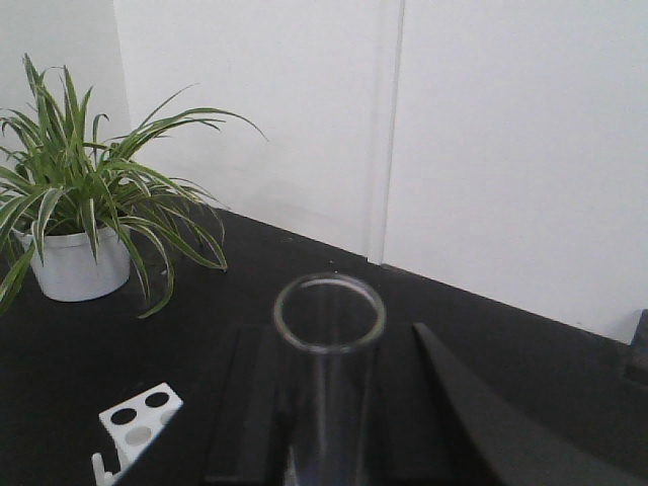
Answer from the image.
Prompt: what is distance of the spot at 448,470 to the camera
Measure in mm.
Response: about 72 mm

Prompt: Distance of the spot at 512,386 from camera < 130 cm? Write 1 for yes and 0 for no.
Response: 1

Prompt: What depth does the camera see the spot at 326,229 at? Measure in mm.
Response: about 1007 mm

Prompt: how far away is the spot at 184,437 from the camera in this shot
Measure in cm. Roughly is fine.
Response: about 8 cm

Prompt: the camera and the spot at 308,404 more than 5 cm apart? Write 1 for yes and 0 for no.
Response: 1

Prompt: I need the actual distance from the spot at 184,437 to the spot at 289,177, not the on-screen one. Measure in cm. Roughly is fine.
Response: about 95 cm

